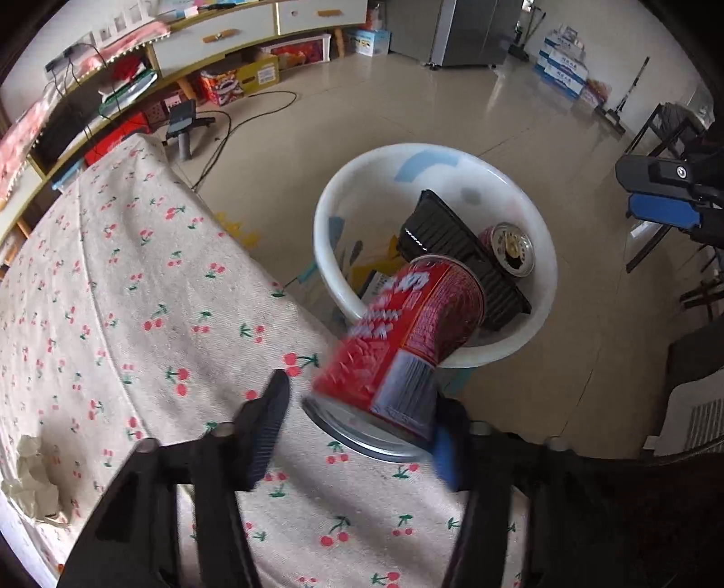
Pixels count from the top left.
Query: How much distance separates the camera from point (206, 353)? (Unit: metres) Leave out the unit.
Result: 0.140
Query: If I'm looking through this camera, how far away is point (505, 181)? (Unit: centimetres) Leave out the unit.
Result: 21.6
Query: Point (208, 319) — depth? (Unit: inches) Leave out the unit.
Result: 5.8
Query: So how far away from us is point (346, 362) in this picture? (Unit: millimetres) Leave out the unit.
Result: 97
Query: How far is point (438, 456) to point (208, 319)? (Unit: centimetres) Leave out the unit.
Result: 13.9
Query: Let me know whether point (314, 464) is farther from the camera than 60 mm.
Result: Yes
